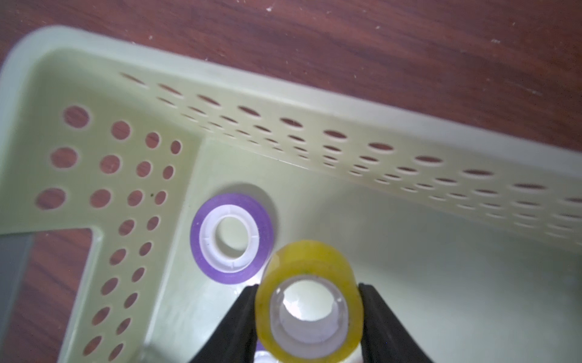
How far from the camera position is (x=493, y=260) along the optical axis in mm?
128

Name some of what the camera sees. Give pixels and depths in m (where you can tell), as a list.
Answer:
- transparent tape (308,260)
- purple roll (232,235): 0.140 m

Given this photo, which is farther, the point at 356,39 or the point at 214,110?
the point at 356,39

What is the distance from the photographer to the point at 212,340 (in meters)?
0.068

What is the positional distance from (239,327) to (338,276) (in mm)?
39

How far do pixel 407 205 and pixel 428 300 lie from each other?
57 millimetres

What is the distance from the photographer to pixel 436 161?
0.074m

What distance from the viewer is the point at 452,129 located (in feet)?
0.198

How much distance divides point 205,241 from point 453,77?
20.0 centimetres

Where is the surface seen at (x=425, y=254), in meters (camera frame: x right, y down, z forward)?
(0.082, 0.043, 0.131)

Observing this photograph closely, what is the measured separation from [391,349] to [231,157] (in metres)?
0.128

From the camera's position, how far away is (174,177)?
131 mm

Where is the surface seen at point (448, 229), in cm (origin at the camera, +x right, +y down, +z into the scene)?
(9.6, 2.8, 13.1)

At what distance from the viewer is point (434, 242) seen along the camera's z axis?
5.16 inches

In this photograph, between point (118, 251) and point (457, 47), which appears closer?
point (118, 251)

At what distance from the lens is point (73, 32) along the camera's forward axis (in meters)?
0.068

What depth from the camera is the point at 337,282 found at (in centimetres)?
7.9

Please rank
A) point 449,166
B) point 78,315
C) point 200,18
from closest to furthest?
point 449,166
point 78,315
point 200,18
